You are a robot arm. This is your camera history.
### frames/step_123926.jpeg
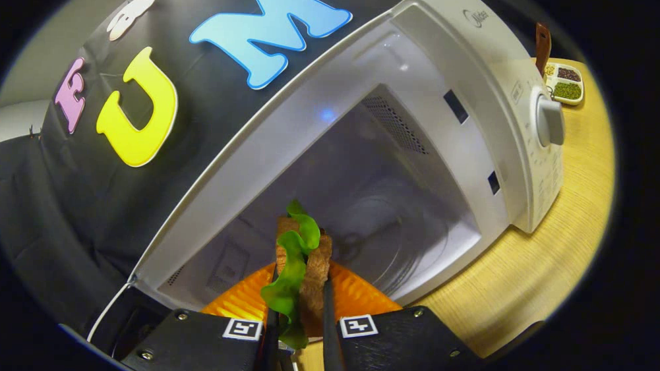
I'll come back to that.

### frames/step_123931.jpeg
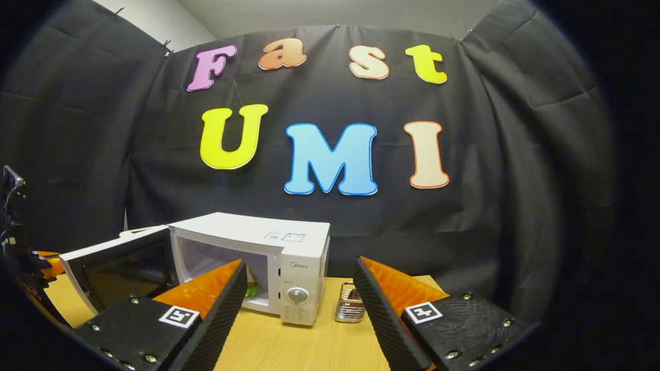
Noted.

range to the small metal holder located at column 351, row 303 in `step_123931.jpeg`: 40 cm
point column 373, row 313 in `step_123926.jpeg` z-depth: 8 cm
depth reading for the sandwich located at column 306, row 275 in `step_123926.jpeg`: 11 cm
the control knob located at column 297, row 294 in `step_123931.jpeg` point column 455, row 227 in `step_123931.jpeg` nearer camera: the control knob located at column 297, row 294 in `step_123931.jpeg`
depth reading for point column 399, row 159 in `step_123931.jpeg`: 75 cm
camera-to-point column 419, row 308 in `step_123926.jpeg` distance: 7 cm
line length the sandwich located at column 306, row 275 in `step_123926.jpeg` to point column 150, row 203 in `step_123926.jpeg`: 53 cm
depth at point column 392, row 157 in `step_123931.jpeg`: 75 cm
